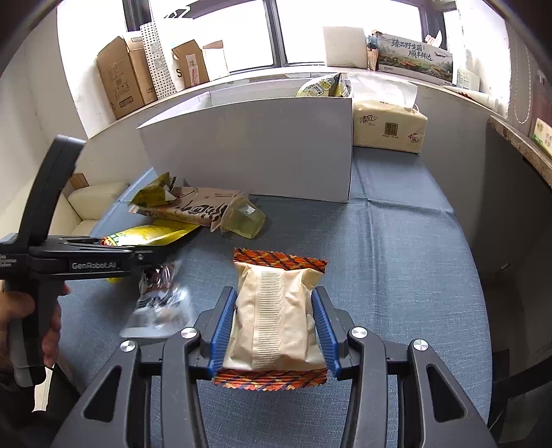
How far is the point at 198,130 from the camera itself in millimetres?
211

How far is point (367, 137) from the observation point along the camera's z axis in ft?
1.01

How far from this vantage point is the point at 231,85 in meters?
0.40

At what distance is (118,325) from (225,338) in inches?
6.29

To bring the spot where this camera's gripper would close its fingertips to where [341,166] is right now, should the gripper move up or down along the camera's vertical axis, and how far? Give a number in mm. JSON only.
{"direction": "up", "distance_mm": 110}

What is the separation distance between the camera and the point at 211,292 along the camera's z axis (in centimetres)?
17.9

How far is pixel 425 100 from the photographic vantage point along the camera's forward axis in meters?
0.30

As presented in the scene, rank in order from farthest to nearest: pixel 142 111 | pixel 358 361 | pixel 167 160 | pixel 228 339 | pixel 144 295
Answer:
pixel 142 111 → pixel 167 160 → pixel 144 295 → pixel 228 339 → pixel 358 361

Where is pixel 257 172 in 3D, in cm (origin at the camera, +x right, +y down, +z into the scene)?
(-1.7, -7.7, 23.7)

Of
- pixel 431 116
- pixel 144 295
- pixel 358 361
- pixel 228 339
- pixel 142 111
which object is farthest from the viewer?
pixel 142 111

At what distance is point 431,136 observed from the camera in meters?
0.35

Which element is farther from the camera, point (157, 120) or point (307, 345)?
point (157, 120)

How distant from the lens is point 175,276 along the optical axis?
7.65 inches

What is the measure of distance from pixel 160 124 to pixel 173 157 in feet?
0.17

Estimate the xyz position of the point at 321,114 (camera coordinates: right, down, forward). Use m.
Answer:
(0.044, -0.112, 0.164)

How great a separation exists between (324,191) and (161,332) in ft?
0.71

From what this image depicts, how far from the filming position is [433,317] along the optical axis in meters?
0.13

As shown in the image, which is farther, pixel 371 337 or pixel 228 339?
pixel 228 339

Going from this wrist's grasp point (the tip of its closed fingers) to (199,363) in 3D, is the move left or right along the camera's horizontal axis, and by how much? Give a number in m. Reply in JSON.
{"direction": "left", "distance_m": 0.027}

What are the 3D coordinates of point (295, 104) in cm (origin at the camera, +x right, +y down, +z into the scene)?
(2.2, -12.1, 16.4)

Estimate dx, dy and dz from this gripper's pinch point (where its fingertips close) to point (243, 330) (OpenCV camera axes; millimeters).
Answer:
(-16, 11, -28)

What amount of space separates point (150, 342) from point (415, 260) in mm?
252

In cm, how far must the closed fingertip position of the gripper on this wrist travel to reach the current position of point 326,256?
7.8

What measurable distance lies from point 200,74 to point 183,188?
0.71 m

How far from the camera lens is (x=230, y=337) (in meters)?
0.10

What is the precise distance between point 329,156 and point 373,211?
0.256ft
